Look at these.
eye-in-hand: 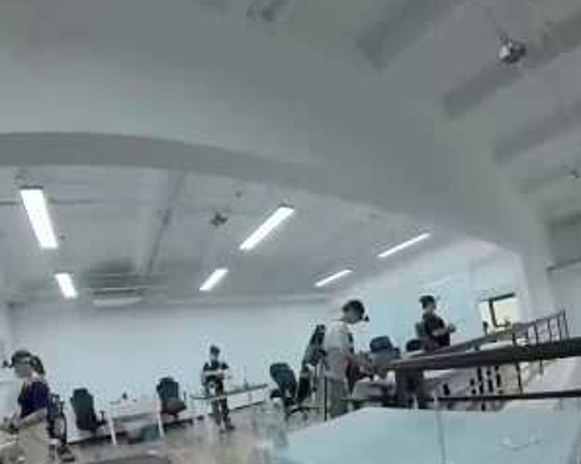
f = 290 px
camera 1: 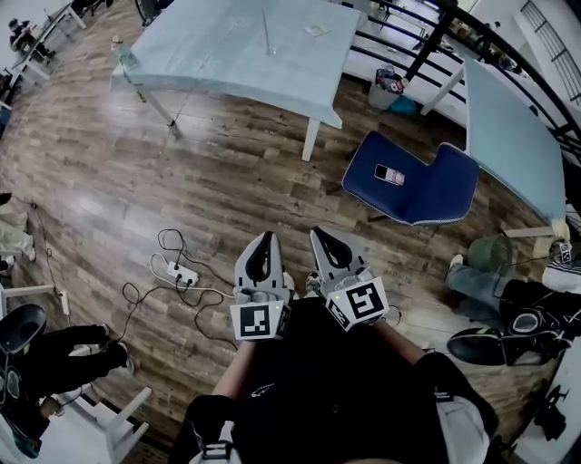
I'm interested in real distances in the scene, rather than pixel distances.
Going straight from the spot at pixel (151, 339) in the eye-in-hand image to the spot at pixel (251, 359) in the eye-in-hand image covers 2.30 meters.
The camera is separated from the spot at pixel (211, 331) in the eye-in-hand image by 6.27 meters.
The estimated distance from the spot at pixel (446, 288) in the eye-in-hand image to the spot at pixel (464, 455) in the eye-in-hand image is 5.39 meters.
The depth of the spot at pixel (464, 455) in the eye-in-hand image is 0.63 meters.
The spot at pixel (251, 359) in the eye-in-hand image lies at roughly 6.33 meters from the camera.
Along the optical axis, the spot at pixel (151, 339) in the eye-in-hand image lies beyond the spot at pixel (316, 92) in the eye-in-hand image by 3.61 meters.
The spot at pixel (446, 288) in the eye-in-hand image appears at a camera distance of 5.37 meters.
